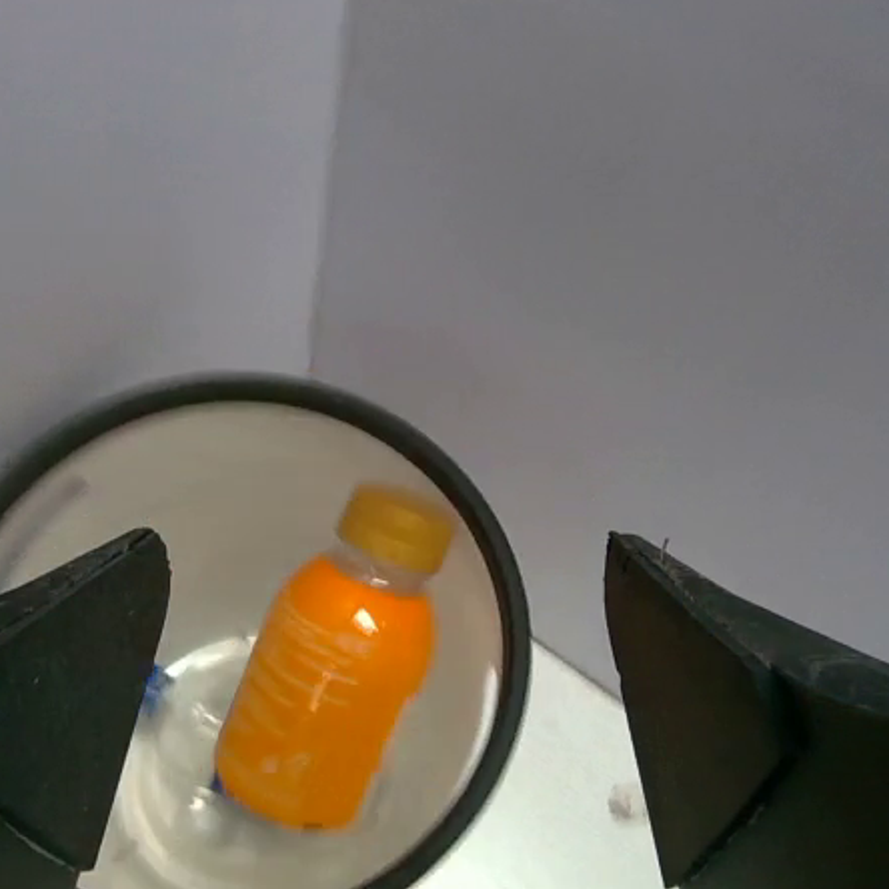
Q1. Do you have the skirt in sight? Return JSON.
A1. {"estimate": false}

Q2. Do you see an orange bottle anywhere? Return JSON.
A2. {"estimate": true}

